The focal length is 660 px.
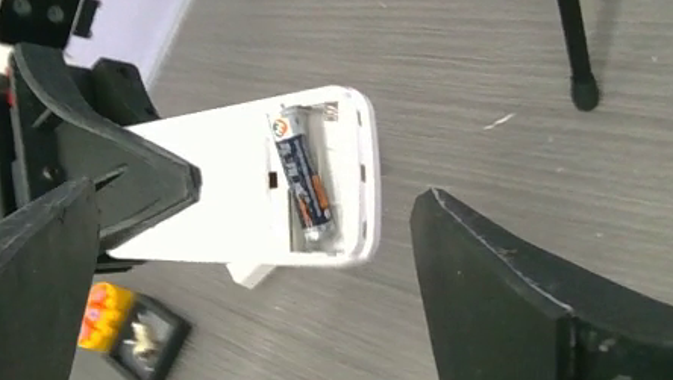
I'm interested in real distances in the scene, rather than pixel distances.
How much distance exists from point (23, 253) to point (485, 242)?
0.075m

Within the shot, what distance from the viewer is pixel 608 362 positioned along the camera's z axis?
7.2cm

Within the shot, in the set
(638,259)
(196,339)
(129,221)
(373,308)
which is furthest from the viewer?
(196,339)

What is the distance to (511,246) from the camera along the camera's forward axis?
110 mm

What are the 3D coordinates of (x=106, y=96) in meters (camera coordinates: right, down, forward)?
(-0.110, -0.045, 0.302)

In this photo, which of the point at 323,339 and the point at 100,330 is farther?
the point at 100,330

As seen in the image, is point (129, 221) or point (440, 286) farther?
point (129, 221)

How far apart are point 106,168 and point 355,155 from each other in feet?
0.367

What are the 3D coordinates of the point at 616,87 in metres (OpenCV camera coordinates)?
(0.197, -0.074, 0.482)

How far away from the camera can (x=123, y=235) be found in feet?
0.805

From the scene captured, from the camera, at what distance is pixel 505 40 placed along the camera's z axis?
54.1 centimetres

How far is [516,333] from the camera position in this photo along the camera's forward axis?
0.315ft

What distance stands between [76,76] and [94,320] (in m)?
0.382

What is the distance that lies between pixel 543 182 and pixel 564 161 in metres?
0.021

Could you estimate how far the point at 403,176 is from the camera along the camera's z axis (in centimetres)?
54.4

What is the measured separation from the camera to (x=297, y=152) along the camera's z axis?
0.199m

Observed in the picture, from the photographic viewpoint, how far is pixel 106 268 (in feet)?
0.936

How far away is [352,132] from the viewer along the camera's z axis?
19.2 cm

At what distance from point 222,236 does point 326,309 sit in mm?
328

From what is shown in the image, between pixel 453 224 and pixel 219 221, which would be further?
pixel 219 221

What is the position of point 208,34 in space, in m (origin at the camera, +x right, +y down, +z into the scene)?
(-0.150, -0.182, 0.742)

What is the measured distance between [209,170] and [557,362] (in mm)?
160

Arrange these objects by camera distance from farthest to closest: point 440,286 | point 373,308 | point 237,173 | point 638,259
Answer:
point 373,308 > point 638,259 > point 237,173 > point 440,286
